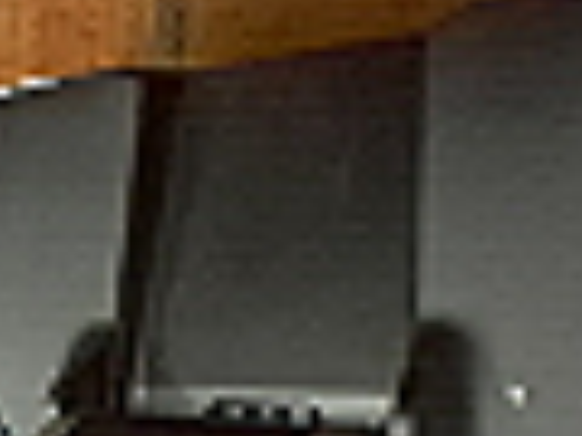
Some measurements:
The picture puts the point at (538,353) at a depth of 42.3 cm.
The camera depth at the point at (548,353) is 42.1 cm.
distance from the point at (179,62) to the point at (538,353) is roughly 56.6 cm
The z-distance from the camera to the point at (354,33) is 82.0 cm.
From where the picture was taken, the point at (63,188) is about 58.3 cm away.
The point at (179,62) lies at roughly 89.1 cm from the camera.
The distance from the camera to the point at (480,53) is 48.0 cm.
